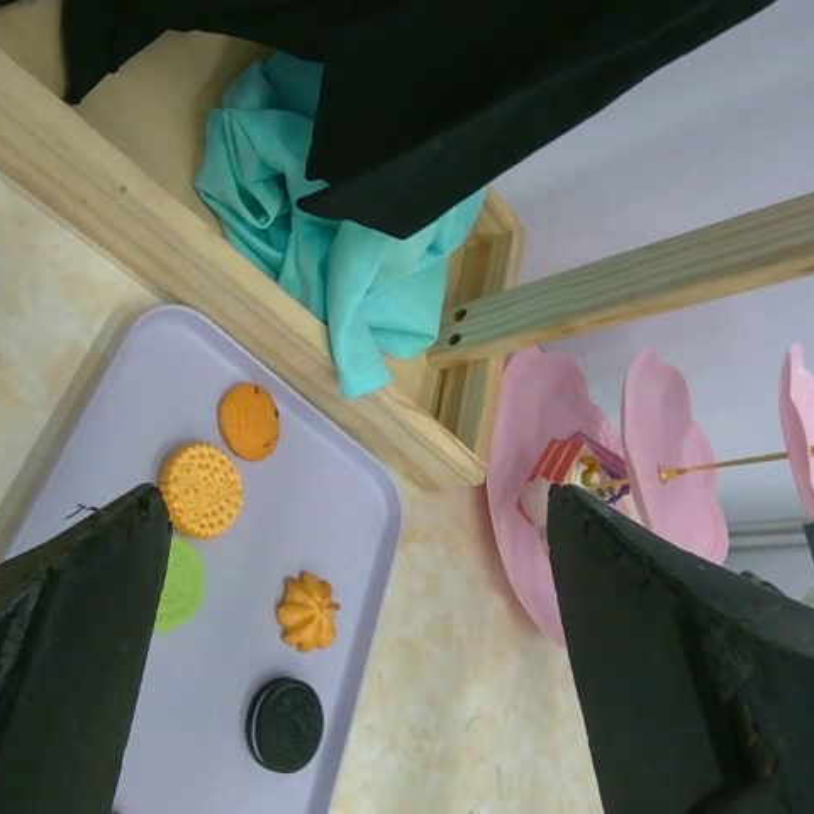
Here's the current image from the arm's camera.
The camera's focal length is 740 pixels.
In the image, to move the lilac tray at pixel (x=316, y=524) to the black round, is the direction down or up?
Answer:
down
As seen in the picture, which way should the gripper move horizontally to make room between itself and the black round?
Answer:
right
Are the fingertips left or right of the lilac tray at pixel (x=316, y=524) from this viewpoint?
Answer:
right
